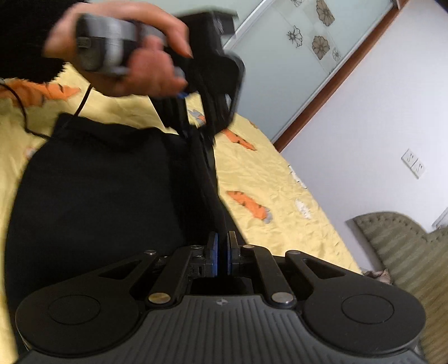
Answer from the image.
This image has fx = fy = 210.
As far as I can tell, the yellow carrot-print bedspread seen at (280, 196) is 472 millimeters from the camera.
Point (373, 125) sits 1003 millimeters from the camera.
The scene depth at point (312, 268) is 77 millimeters.
